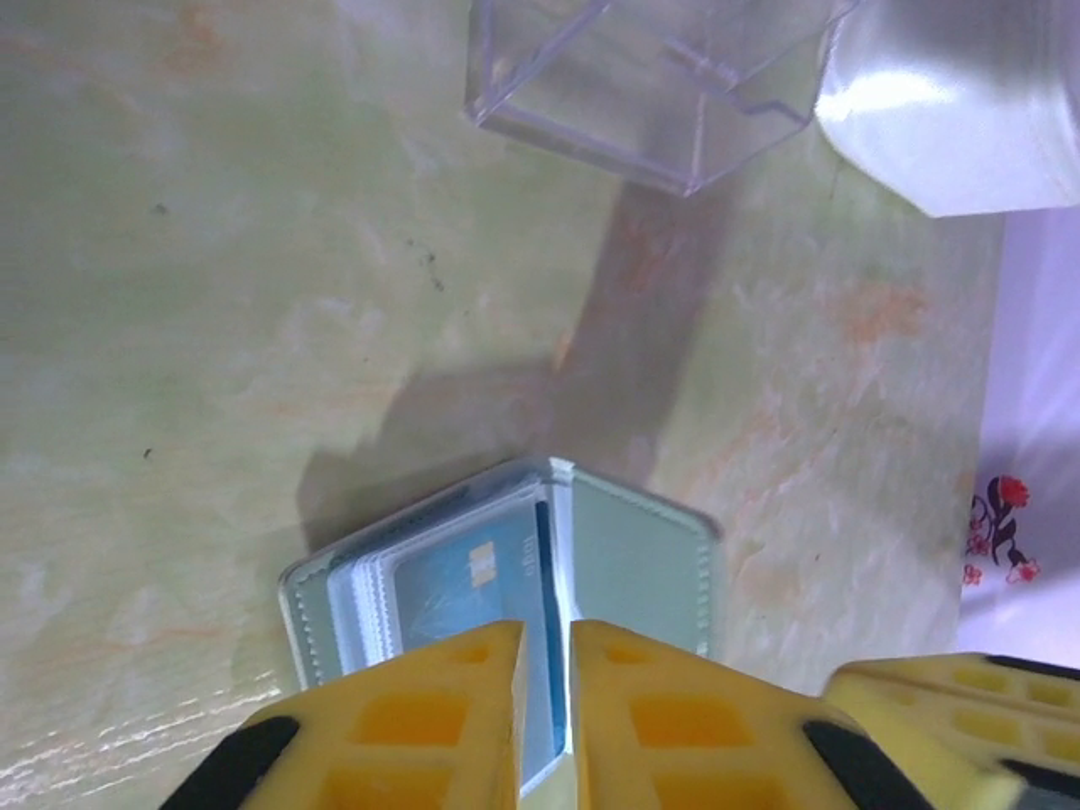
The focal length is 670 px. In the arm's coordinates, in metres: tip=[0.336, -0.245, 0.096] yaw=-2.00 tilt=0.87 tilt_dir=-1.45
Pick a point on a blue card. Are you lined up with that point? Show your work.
Blue card: at (464, 610)
Spot straight below the gripper: (296, 506)
Offset right in the image ≈ 0.038 m
Offset up in the image ≈ -0.031 m
Image right, in the arm's axes = (cos(yaw), sin(yaw)) = (cos(-2.00), sin(-2.00)) = (-0.416, -0.909)
Image up, in the arm's axes = (-sin(yaw), cos(yaw)) = (0.909, -0.416)
Move = offset right × image right + offset up × image up = 0.038 × (-0.416, -0.909) + (-0.031) × (0.909, -0.416) = (-0.044, -0.022) m
New position = tip + move = (0.336, -0.245) + (-0.044, -0.022) = (0.292, -0.267) m
Distance to move = √((-0.044)² + (-0.022)²) = 0.049 m
Lined up (within 0.02 m)? 0.049 ≥ 0.02, so no
